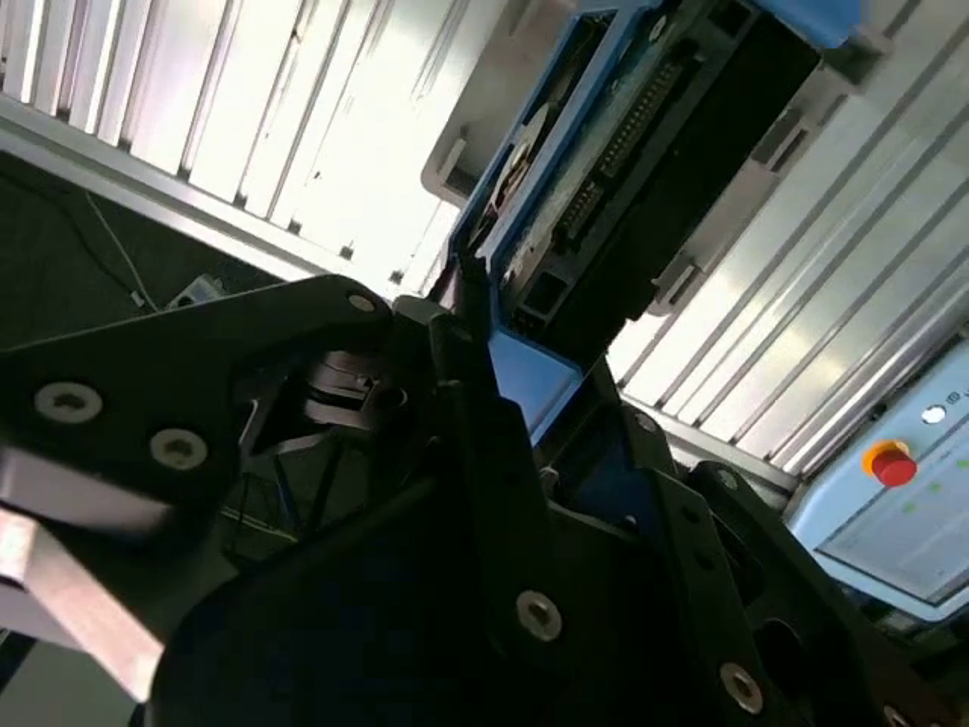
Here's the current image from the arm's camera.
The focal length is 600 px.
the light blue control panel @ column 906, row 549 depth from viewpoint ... 0.532 m
